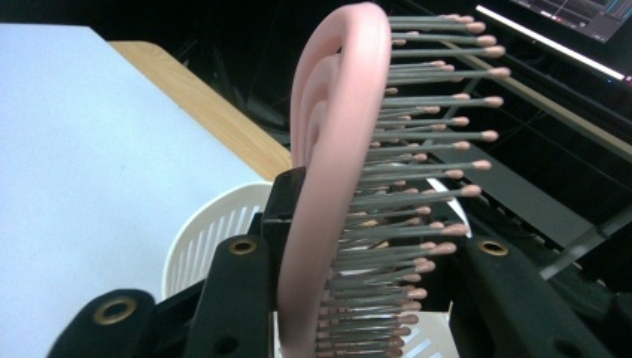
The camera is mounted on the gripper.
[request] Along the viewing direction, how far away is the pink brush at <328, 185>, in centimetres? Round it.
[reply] 6
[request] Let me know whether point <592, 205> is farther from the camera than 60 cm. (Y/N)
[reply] Y
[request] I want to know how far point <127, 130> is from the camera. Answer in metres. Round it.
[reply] 0.32
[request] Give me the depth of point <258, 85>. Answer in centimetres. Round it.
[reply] 162
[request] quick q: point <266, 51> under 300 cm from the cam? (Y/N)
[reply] Y
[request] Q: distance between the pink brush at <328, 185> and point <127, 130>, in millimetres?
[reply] 333
